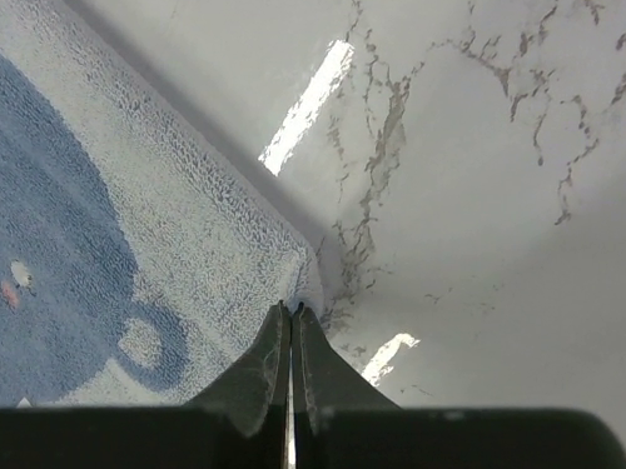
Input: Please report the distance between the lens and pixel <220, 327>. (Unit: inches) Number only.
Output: 6.8
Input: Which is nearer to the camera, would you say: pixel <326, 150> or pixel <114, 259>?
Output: pixel <326, 150>
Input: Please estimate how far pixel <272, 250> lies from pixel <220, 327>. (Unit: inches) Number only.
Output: 1.4
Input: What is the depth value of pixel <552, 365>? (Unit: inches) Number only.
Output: 5.5
